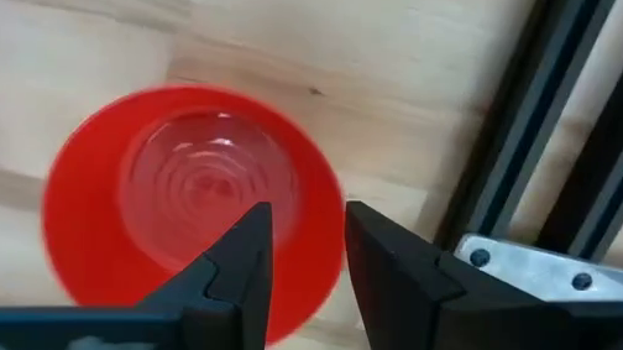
pixel column 244, row 126 depth value - 18.5 cm
pixel column 224, row 116 depth (from camera) - 18.3 cm
camera-to-black frame rail @ column 554, row 120 distance - 18.1 cm
depth of pixel column 279, row 76 - 18.3 cm
depth at pixel column 291, row 152 - 18.6 cm
lens-to-pixel column 165, row 20 distance - 17.1 cm
pixel column 268, row 160 range from camera - 19.2 cm
